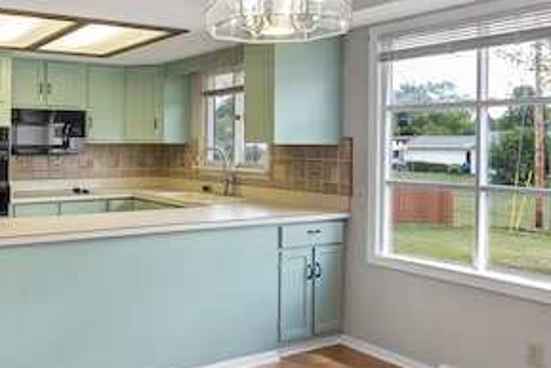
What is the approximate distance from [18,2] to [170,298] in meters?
1.83

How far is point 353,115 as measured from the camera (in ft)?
13.9

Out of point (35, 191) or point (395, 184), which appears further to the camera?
point (35, 191)

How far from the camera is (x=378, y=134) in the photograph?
4088 mm

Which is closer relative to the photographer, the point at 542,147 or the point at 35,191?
the point at 542,147

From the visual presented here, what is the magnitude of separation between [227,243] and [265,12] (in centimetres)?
174

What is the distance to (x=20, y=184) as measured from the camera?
16.9 ft

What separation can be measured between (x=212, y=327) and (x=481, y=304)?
1476mm

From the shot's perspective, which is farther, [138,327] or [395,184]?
[395,184]

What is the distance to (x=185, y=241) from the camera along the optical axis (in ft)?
11.1

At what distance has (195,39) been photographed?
437 centimetres

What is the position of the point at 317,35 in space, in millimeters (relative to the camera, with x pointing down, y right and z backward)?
(-578, 147, -2441)

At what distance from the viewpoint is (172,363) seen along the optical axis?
3.34m

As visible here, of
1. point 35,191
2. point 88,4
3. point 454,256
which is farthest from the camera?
point 35,191

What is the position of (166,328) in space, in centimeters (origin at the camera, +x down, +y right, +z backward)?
(81, -61, -331)

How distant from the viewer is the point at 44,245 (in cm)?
281

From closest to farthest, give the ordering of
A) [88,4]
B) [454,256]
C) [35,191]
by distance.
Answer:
[88,4] → [454,256] → [35,191]

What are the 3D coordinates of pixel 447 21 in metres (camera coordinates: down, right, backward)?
(-0.91, 0.93, -3.67)

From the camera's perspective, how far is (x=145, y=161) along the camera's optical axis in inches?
240

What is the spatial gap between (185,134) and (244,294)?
8.05ft

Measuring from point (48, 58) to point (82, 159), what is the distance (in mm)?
1079

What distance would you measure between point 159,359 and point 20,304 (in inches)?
35.0

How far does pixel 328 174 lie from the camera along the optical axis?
438 centimetres
